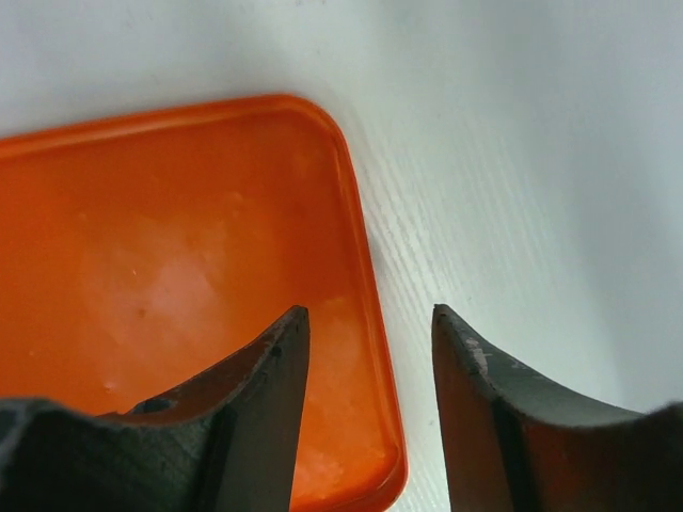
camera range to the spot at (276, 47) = 16.9 cm
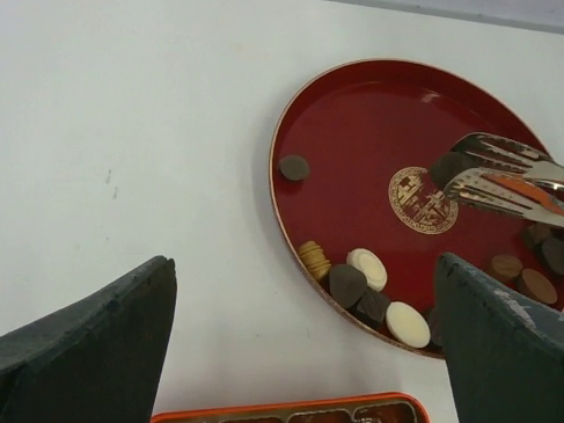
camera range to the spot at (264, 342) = 37.1 cm
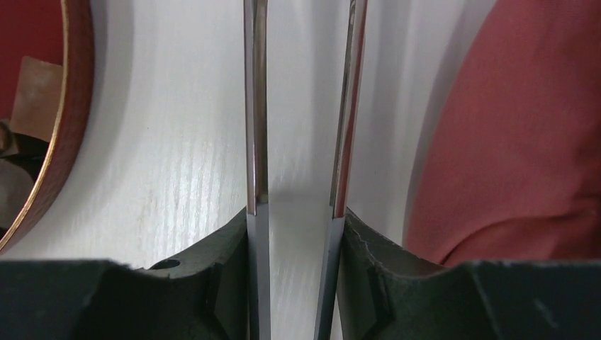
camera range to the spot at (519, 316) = 3.1 cm
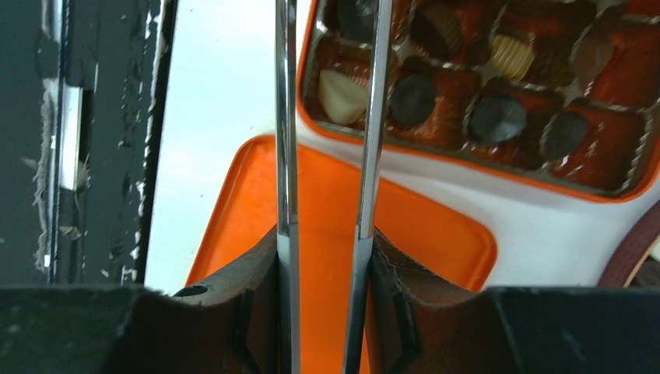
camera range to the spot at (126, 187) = 23.0 cm
